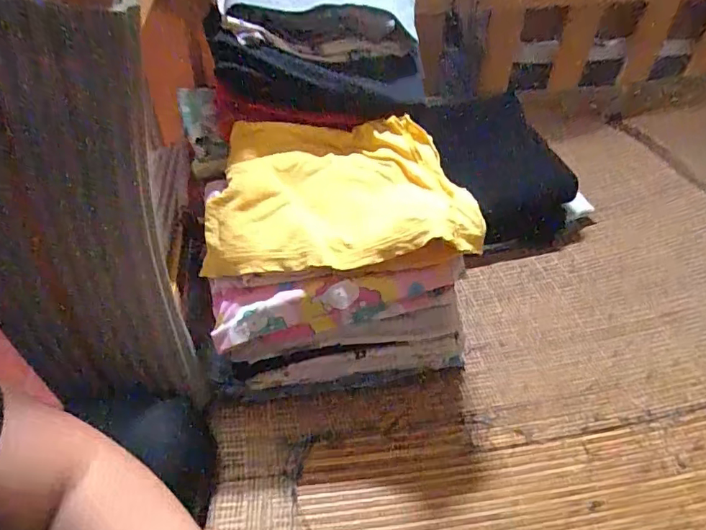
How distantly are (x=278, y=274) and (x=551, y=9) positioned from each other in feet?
2.225

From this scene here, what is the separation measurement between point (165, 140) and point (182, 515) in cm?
41.4

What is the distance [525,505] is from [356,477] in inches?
6.36

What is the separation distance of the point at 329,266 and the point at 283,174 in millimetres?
132

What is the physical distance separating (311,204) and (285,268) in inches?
3.45

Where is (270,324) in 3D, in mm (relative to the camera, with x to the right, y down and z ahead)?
(-74, 53, 449)

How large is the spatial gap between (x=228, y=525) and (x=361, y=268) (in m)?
0.257

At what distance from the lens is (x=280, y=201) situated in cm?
50.0

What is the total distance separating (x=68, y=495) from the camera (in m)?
0.293

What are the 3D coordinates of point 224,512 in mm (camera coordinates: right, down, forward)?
(-116, 223, 450)

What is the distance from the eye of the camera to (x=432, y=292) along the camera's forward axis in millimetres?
483

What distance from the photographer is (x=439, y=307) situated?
50.0 centimetres

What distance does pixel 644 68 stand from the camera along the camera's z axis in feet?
2.992

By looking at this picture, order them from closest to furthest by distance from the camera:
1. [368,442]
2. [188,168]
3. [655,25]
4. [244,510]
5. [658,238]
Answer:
[244,510]
[368,442]
[188,168]
[658,238]
[655,25]

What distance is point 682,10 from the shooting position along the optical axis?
0.853m

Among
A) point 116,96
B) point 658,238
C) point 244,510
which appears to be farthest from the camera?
point 658,238

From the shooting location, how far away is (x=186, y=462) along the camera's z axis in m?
0.464

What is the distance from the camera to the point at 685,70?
92.7 centimetres

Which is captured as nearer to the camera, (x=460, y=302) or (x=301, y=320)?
(x=301, y=320)

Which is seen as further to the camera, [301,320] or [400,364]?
[400,364]

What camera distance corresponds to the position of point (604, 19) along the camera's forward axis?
847mm

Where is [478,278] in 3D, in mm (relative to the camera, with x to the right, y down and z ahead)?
(169, 18, 679)

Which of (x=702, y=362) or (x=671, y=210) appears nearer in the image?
(x=702, y=362)
